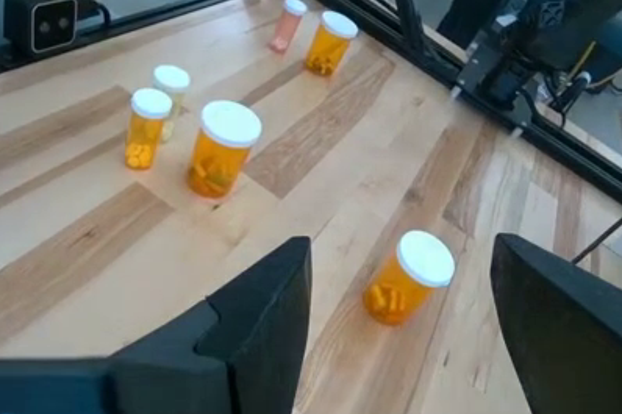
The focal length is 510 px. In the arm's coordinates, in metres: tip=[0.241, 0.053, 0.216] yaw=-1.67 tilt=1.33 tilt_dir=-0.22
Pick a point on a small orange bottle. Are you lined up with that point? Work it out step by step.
Small orange bottle: pixel (418, 271)
Where the gripper would land if lowered straight down: below the picture
Gap right in the picture ≈ 0.110 m
Gap up in the picture ≈ 0.167 m
Picture right, in the arm's axes = (cos(yaw), sin(yaw)) = (cos(-1.67), sin(-1.67)) = (-0.099, -0.995)
Picture up, in the arm's axes = (-sin(yaw), cos(yaw)) = (0.995, -0.099)
Move = gap right · picture right + gap up · picture up = 0.110 · (-0.099, -0.995) + 0.167 · (0.995, -0.099) = (0.155, -0.126) m
New position = tip + move = (0.241, 0.053) + (0.155, -0.126) = (0.396, -0.073) m
Length of the move = √(0.155² + (-0.126)²) = 0.200 m
Lined up (within 0.02 m)? 0.200 ≥ 0.02, so no
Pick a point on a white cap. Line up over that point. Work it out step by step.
White cap: pixel (230, 122)
Where the gripper would land if lowered straight down: below the picture
Gap right in the picture ≈ -0.045 m
Gap up in the picture ≈ 0.242 m
Picture right, in the arm's axes = (cos(yaw), sin(yaw)) = (cos(-1.67), sin(-1.67)) = (-0.099, -0.995)
Picture up, in the arm's axes = (-sin(yaw), cos(yaw)) = (0.995, -0.099)
Move = gap right · picture right + gap up · picture up = -0.045 · (-0.099, -0.995) + 0.242 · (0.995, -0.099) = (0.245, 0.021) m
New position = tip + move = (0.241, 0.053) + (0.245, 0.021) = (0.486, 0.074) m
Length of the move = √(0.245² + 0.021²) = 0.246 m
Lined up already (within 0.02 m)? 0.246 ≥ 0.02, so no
